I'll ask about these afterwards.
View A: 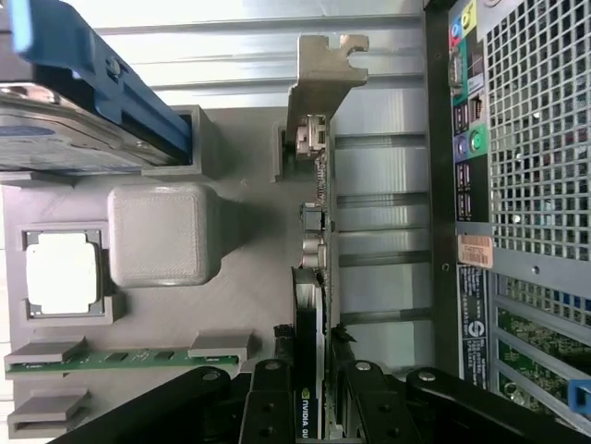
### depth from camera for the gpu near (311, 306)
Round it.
About 14 centimetres.

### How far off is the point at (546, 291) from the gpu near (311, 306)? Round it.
About 11 centimetres.

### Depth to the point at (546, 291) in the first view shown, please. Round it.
About 16 centimetres.

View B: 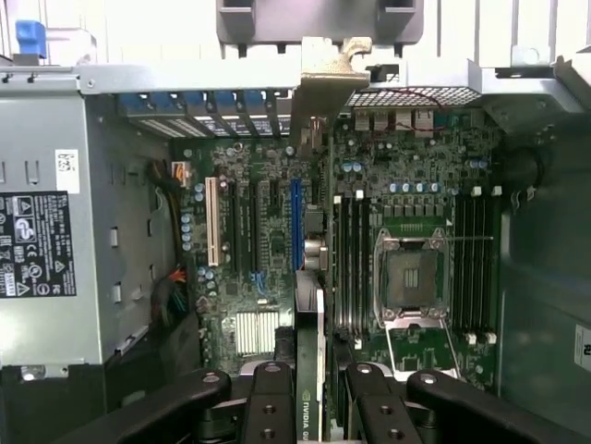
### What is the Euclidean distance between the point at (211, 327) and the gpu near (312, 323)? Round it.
About 27 centimetres.

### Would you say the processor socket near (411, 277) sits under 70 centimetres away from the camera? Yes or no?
Yes.

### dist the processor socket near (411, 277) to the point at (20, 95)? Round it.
About 35 centimetres.

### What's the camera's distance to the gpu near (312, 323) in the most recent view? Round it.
About 13 centimetres.

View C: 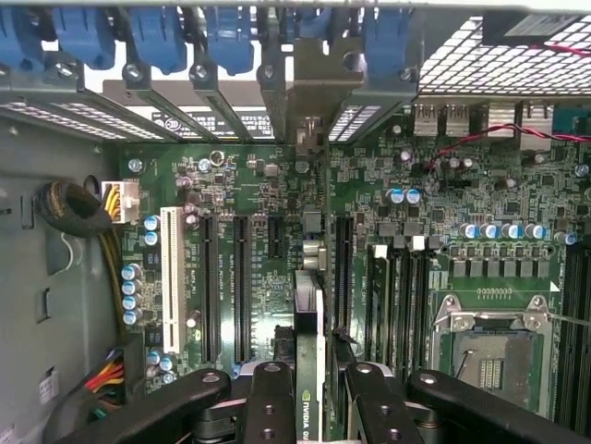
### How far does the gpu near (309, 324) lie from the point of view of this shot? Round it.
About 13 centimetres.

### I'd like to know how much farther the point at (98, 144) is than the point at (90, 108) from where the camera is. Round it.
About 7 centimetres.

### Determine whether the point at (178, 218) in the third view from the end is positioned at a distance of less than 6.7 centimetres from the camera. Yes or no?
No.

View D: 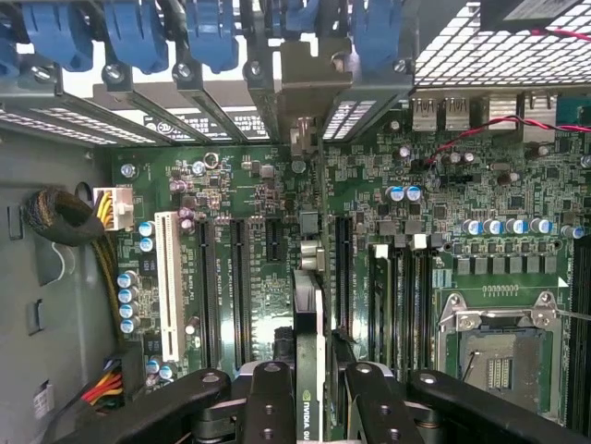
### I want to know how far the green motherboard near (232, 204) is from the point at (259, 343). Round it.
About 9 centimetres.

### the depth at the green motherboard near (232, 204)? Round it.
About 21 centimetres.

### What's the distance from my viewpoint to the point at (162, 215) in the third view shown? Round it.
About 21 centimetres.

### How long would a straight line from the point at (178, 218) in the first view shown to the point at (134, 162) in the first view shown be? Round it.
About 11 centimetres.

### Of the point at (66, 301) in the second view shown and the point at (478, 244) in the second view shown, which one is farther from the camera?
The point at (478, 244) in the second view shown.

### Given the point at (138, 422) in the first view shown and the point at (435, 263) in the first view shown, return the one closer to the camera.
The point at (138, 422) in the first view shown.

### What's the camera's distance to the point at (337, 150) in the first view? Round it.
About 25 centimetres.

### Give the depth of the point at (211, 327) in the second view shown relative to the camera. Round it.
About 37 centimetres.

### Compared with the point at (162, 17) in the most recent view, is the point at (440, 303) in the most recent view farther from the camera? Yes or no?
Yes.

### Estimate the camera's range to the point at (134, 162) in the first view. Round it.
About 19 centimetres.

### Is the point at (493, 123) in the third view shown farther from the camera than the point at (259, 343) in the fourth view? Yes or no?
No.

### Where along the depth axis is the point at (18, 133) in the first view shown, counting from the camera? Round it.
About 13 centimetres.

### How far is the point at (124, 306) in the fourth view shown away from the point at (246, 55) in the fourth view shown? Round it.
About 17 centimetres.

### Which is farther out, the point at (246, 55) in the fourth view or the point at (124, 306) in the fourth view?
The point at (124, 306) in the fourth view.

